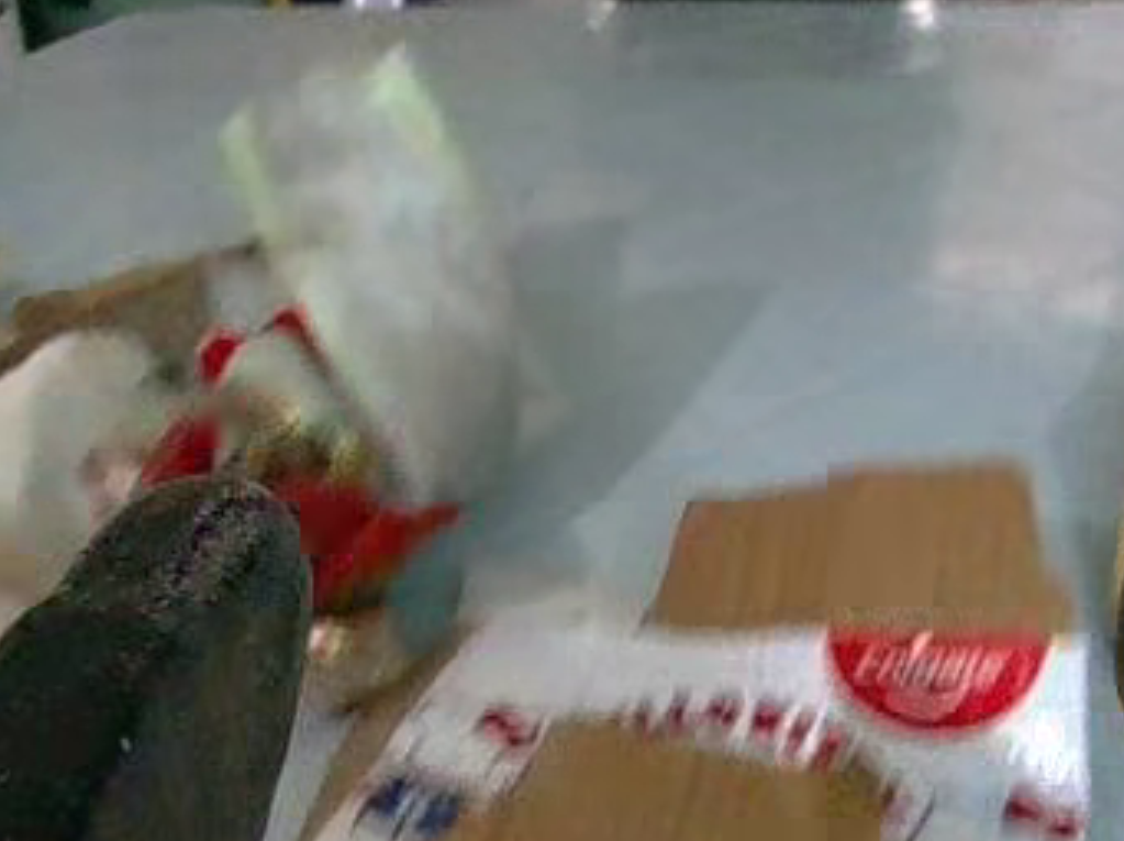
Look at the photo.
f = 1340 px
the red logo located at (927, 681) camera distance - 21.6 cm
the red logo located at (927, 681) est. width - 1.6 cm
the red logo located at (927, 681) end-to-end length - 3.0 cm
